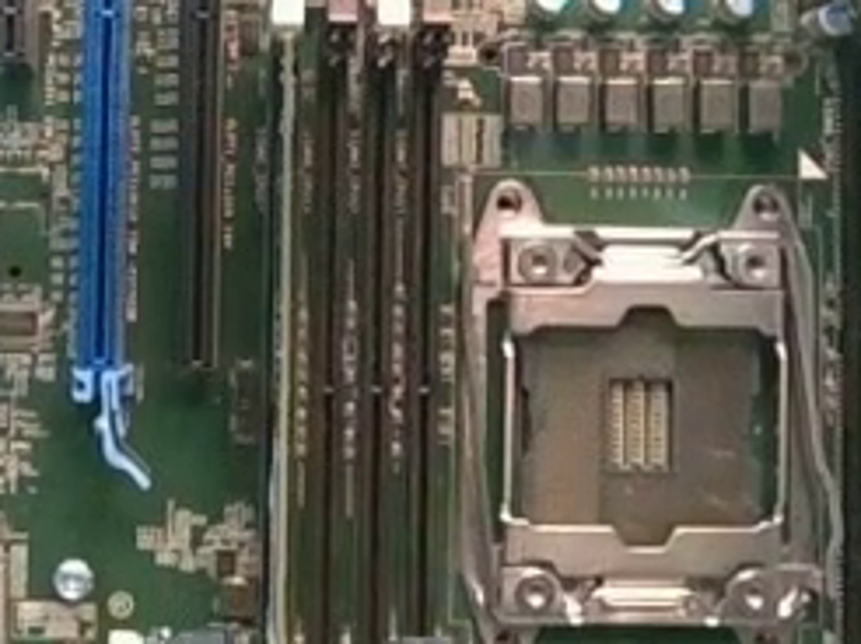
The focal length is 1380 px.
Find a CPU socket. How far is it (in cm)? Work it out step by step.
Position in the image: (642, 446)
Endpoints: (640, 626), (645, 227)
Size in pixels = √((645 - 640)² + (626 - 227)²) = 399 px
Actual size ≈ 8.5 cm
Depth = focal length × actual size / size in pixels = 1380 × 8.5 / 399 = 29.4 cm
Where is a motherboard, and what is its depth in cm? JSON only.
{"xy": [292, 204], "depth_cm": 30.0}
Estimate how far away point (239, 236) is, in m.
0.30
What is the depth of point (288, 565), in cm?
29.3
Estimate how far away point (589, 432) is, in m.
0.30
